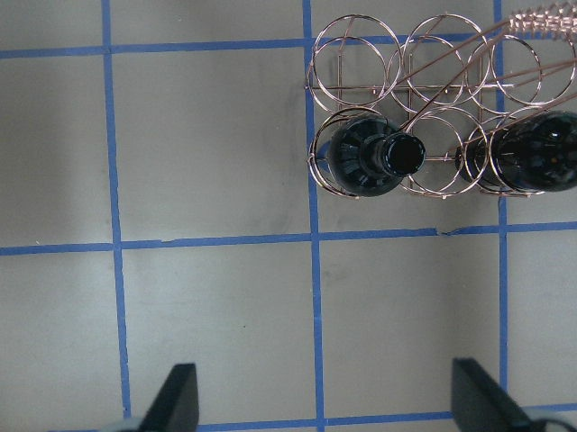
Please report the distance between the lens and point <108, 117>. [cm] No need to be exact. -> 51 centimetres.
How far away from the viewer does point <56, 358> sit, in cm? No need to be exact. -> 52 centimetres.
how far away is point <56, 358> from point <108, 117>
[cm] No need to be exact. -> 31 centimetres.
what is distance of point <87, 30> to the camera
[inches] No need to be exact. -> 20 inches.
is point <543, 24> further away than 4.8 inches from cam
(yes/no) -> Yes.
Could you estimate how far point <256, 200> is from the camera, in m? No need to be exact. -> 0.52 metres.
